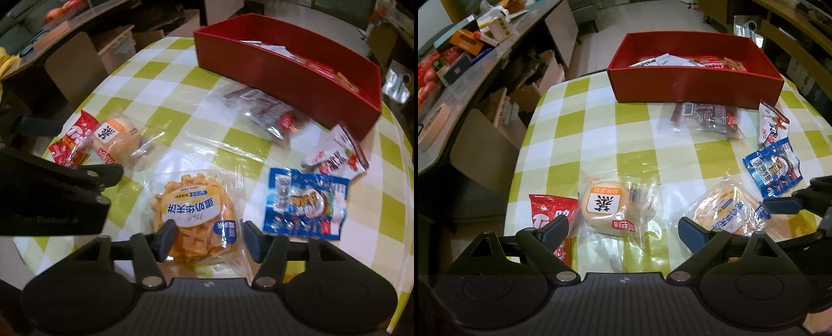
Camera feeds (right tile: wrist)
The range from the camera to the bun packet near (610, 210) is 20cm.
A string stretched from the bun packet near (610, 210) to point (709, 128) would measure 18cm.
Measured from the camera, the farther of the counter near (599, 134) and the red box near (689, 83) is the counter.
